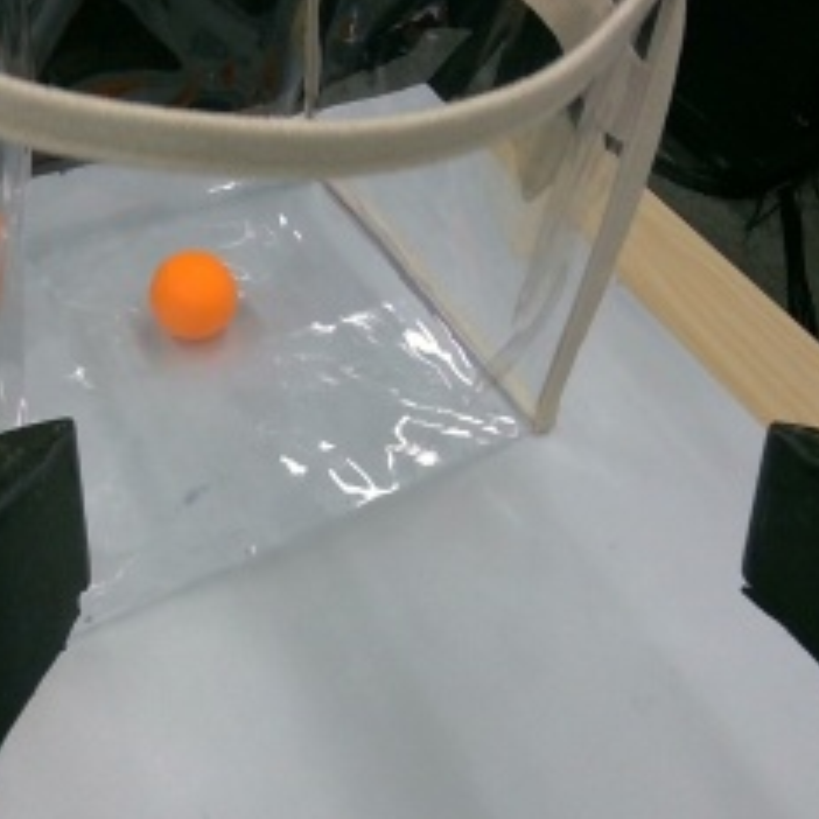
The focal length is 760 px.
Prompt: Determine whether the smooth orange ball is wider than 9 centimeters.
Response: no

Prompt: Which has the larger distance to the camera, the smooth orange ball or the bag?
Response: the smooth orange ball

